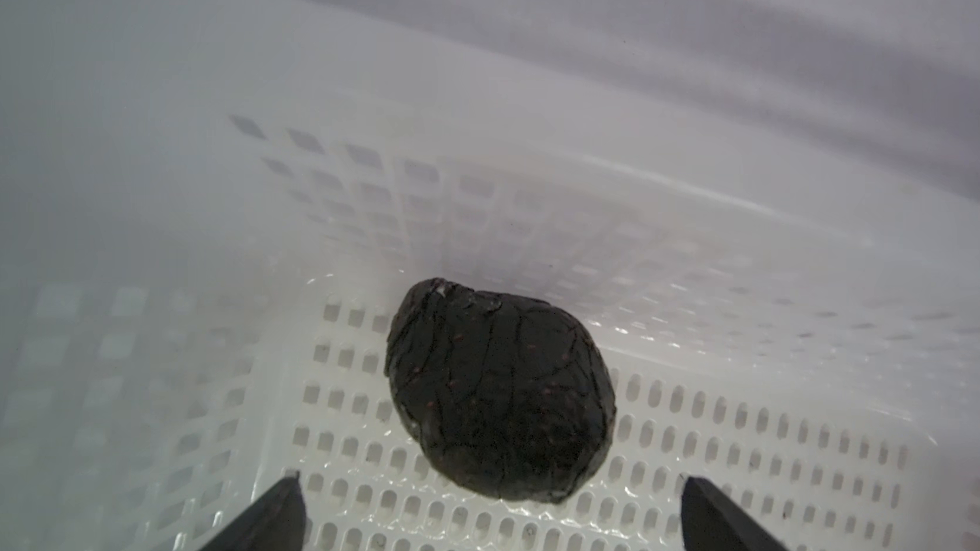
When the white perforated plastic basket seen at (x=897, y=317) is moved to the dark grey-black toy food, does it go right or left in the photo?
left
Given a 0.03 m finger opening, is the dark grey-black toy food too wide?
yes
